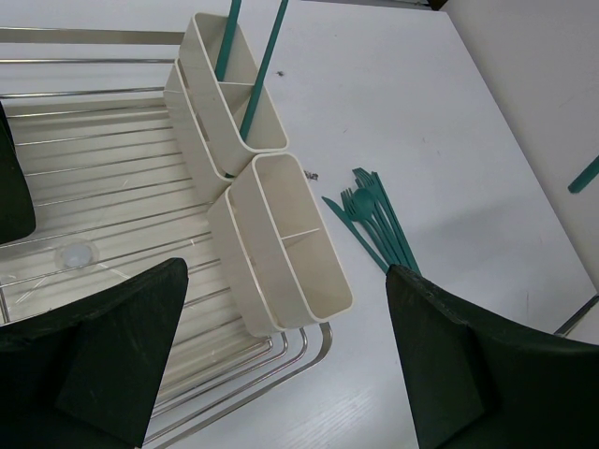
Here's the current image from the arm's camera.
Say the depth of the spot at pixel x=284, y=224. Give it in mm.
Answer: 307 millimeters.
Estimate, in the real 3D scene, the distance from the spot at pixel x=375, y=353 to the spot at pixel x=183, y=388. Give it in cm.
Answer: 23.8 centimeters.
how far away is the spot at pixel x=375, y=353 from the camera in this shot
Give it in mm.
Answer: 469 millimeters.
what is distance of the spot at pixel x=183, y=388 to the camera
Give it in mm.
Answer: 355 millimeters.
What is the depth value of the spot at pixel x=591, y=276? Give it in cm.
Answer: 75.1 centimeters.
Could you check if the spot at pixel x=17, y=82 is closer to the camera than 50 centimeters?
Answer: Yes.
